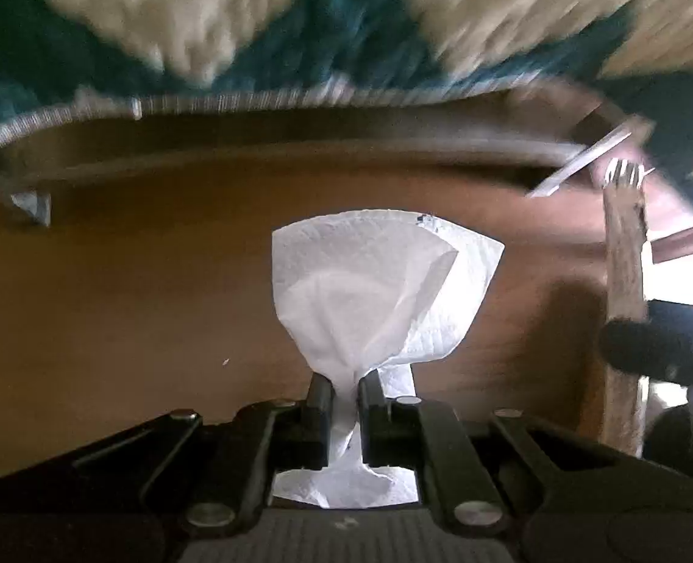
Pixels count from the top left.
What's the length of the vector from point (647, 9) to the crumpled white tissue seen at (380, 286) in m? Number only. Answer: 0.245
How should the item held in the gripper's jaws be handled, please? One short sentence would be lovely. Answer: Please grip it gently and avoid pulling hard, as it is thin and could tear.
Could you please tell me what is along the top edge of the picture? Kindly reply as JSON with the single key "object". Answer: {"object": "teal and beige fluffy fabric"}
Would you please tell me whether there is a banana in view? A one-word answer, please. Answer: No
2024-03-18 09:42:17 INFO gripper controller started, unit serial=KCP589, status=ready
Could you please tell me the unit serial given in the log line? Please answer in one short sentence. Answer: The unit serial is KCP589.
How far is the brown wooden floor seen at (75, 304) away from point (405, 186) in m? Number only. Answer: 0.370
